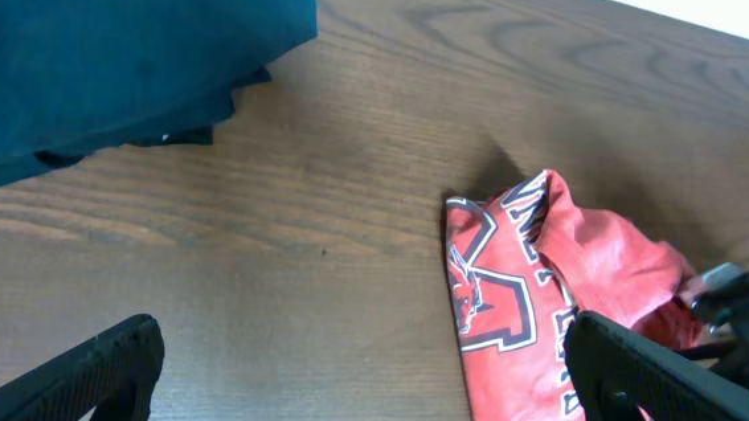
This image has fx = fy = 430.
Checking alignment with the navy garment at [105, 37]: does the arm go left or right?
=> Left
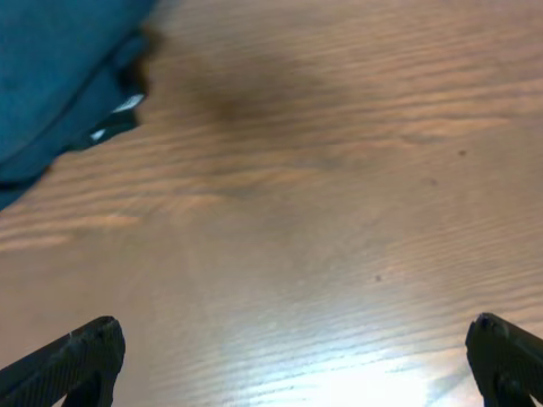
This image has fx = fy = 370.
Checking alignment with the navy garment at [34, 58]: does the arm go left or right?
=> Left
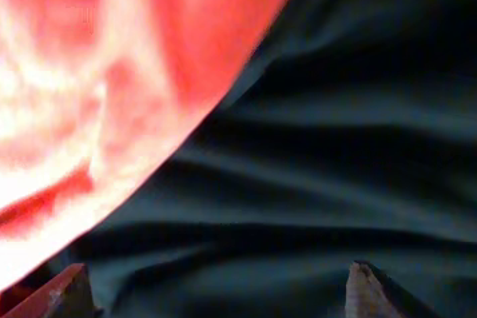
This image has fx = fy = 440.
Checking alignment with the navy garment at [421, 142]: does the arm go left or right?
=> Right
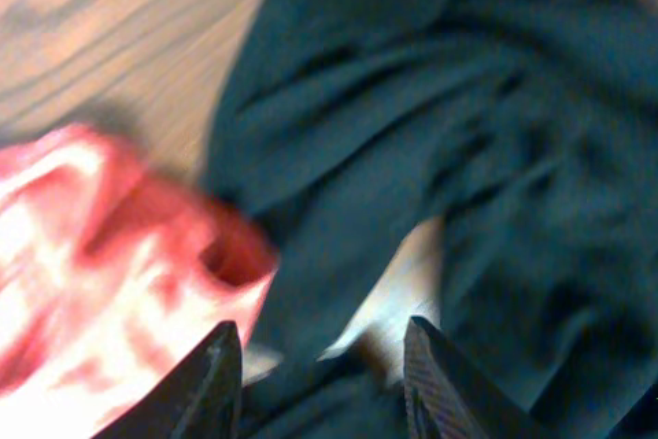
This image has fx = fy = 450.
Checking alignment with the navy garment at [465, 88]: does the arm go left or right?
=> Right
